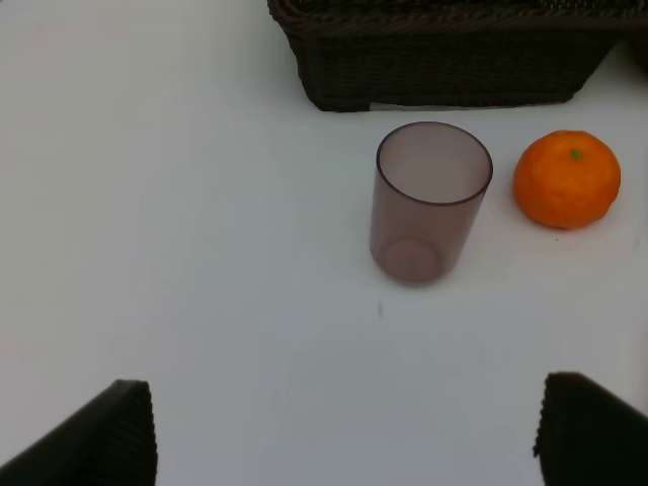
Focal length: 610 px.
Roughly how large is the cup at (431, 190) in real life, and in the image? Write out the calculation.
Physical size ≈ 11.0 cm
Edge pixels: (424, 284), (437, 122)
Size in the image = √((437 − 424)² + (284 − 122)²) = 163 px
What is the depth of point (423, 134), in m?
0.385
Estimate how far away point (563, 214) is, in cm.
43.8
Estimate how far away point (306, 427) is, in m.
0.374
